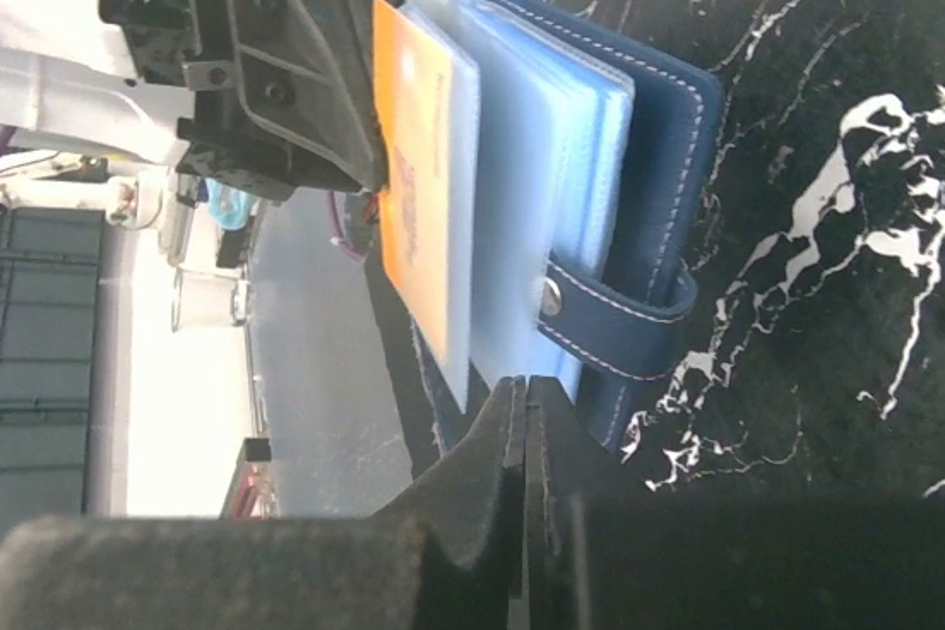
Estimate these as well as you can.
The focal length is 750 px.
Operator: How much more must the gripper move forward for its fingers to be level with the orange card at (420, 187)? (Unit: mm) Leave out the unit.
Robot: 60
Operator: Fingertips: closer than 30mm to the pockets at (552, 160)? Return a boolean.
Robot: False
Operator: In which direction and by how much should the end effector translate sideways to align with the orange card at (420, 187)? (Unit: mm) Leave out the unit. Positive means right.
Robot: -21
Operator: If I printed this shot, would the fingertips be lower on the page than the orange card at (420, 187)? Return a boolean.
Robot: True
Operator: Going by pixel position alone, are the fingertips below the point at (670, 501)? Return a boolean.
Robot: False
